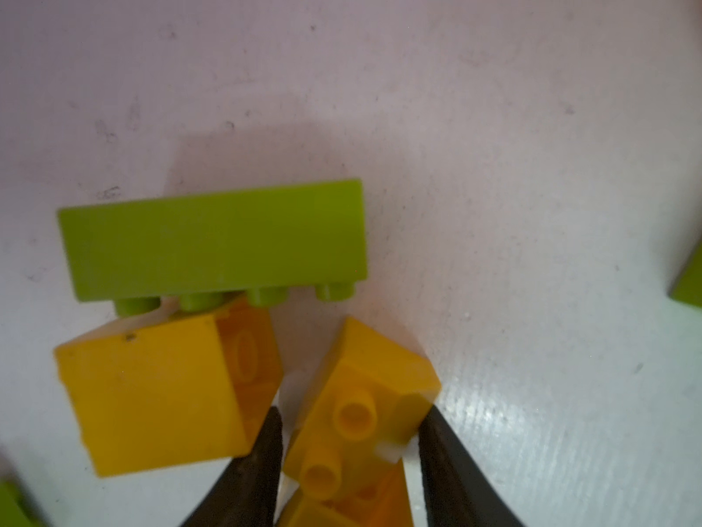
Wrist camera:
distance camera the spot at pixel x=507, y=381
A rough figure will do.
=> 97 mm
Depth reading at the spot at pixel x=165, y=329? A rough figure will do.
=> 64 mm
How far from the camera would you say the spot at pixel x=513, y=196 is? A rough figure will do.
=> 86 mm
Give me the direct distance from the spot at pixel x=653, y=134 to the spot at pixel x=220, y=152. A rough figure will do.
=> 123 mm
